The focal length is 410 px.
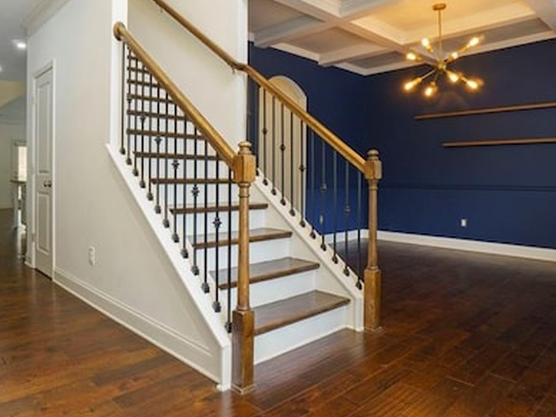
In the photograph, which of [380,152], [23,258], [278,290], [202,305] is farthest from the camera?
[380,152]

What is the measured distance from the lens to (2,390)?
184 centimetres

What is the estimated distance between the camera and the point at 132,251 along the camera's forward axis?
262 centimetres

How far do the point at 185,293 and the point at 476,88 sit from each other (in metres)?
5.45

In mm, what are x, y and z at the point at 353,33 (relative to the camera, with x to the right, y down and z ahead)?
(961, -2306, 5472)

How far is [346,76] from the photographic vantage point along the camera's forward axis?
6946 mm

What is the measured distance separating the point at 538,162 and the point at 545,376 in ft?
13.4

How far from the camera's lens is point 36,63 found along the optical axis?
4.01 meters

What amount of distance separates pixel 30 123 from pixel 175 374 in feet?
11.0

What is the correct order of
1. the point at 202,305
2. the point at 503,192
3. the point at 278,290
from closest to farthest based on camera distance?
the point at 202,305 → the point at 278,290 → the point at 503,192

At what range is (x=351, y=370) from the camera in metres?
2.32

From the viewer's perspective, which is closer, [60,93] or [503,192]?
[60,93]

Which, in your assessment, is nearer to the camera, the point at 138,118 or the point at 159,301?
the point at 159,301

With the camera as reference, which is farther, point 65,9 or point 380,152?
point 380,152

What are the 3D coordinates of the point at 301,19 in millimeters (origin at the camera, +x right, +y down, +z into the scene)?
(266, -2286, 4929)

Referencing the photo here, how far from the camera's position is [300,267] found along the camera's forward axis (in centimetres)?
295

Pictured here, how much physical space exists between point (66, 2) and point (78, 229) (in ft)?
6.66

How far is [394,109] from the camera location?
698 centimetres

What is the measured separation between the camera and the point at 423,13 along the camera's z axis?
5037 millimetres

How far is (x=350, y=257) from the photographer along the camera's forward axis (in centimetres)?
517

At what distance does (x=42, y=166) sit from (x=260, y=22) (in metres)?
3.14

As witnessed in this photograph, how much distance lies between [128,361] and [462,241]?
5.35 metres

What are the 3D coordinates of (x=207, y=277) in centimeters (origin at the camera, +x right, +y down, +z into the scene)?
(-41, 38, 233)
